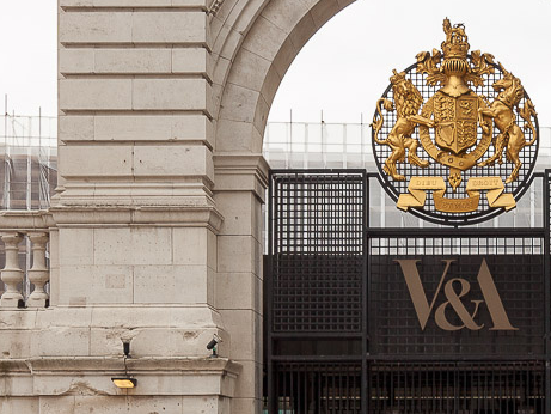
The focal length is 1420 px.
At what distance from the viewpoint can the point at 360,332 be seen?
17.2 m

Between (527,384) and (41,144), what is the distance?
110 ft

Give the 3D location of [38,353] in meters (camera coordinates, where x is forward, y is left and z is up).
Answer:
(16.20, 2.58, -1.60)

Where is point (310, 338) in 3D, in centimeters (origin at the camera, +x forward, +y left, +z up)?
(1737, -43, -158)

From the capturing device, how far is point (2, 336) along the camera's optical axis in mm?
16517

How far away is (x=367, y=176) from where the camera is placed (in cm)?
1740

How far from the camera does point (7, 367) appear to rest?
16305 millimetres

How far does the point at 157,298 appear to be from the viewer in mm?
16265

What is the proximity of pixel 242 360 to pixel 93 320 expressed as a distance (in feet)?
5.95

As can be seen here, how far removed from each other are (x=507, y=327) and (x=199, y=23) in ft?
16.8

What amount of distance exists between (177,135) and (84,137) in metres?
1.05

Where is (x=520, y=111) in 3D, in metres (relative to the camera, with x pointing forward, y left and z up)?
(17.65, -3.06, 1.19)

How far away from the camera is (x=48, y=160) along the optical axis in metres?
50.7

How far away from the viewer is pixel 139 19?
1656 centimetres

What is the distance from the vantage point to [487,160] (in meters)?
17.6

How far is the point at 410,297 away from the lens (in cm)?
1722

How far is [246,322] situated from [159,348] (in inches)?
49.9

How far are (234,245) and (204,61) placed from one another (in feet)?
7.16
